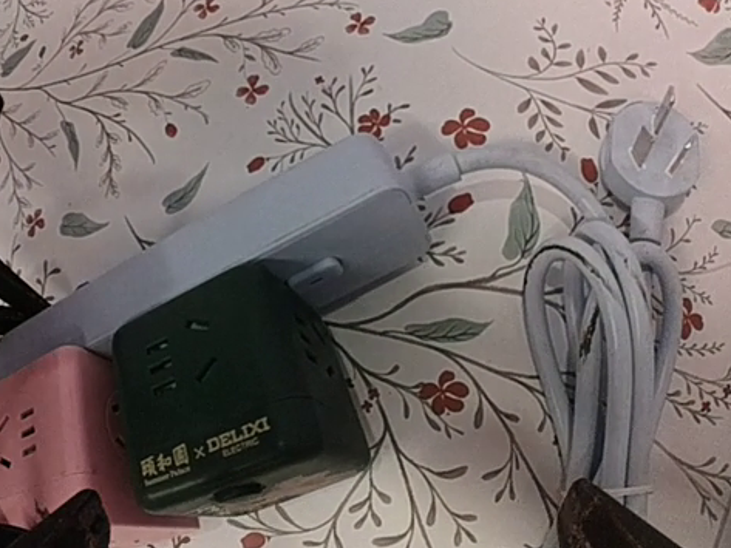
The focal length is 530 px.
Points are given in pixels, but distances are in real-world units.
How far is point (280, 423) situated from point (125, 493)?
6.3 centimetres

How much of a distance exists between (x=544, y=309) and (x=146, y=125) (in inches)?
7.42

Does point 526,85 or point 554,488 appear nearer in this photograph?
point 554,488

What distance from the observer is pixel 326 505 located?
6.95 inches

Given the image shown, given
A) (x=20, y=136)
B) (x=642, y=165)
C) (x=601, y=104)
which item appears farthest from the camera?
(x=20, y=136)

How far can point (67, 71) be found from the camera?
24.6 cm

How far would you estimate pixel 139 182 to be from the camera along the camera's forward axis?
0.219 meters

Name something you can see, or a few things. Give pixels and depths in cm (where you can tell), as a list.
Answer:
- floral tablecloth [294, 8]: 21.7 cm
- bundled pale blue cord [603, 348]

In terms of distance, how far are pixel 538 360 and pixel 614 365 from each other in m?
0.037

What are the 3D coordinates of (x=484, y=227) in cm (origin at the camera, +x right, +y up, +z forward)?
(4.2, 1.6, 18.2)

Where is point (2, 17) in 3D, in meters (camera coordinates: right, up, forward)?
(-0.254, 0.181, 0.279)

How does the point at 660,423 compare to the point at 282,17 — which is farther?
the point at 282,17

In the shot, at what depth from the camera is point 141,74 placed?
0.231 m

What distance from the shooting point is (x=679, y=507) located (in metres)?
0.149

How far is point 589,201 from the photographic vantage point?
0.545ft

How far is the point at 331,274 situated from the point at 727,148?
156 millimetres

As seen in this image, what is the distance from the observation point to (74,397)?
139mm

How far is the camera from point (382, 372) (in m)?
0.181
